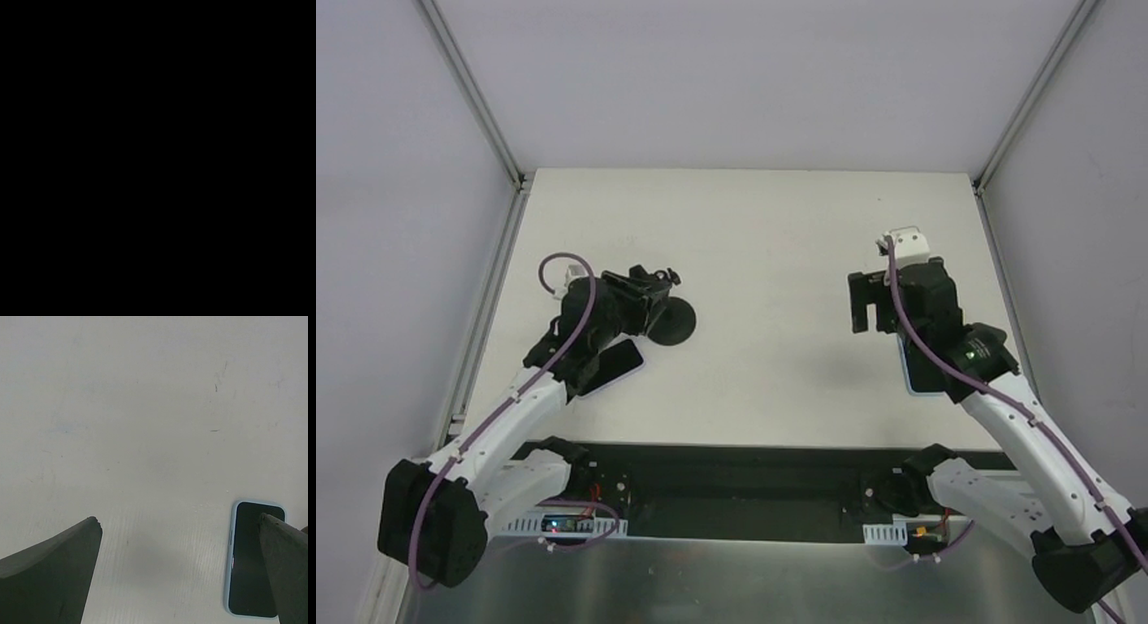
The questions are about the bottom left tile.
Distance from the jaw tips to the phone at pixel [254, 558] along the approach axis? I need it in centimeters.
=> 7.4cm
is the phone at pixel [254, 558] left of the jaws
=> No
